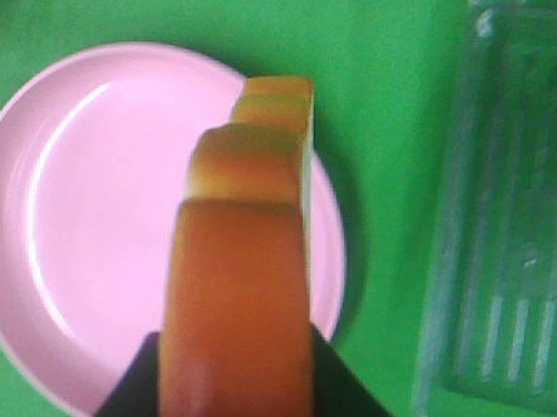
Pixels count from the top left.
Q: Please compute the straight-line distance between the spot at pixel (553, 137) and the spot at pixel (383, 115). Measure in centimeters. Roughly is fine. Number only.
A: 8
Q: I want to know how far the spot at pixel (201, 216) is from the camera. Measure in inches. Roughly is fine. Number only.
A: 4
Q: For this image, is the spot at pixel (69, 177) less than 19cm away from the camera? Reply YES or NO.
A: NO
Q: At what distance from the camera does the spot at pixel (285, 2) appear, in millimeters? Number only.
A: 362
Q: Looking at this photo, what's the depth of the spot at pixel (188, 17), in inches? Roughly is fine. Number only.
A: 15
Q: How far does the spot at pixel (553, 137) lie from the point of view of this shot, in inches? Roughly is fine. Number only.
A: 13
